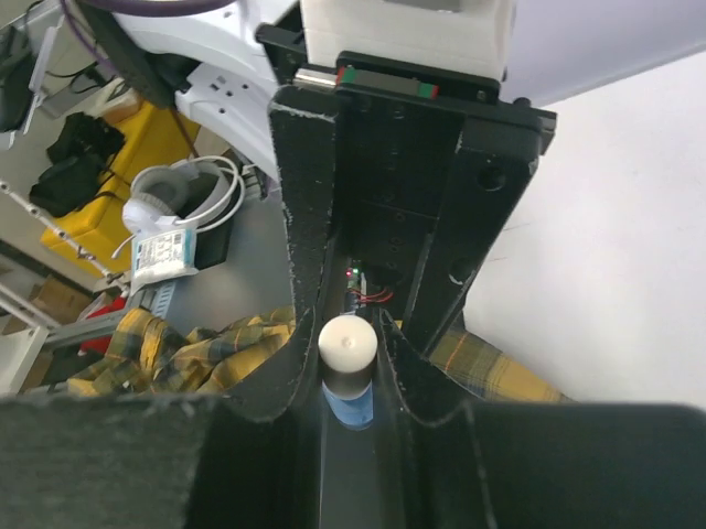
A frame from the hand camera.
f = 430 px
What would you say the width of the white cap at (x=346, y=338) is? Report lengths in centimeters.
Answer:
1.5 cm
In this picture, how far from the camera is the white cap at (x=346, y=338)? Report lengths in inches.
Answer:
4.5 in
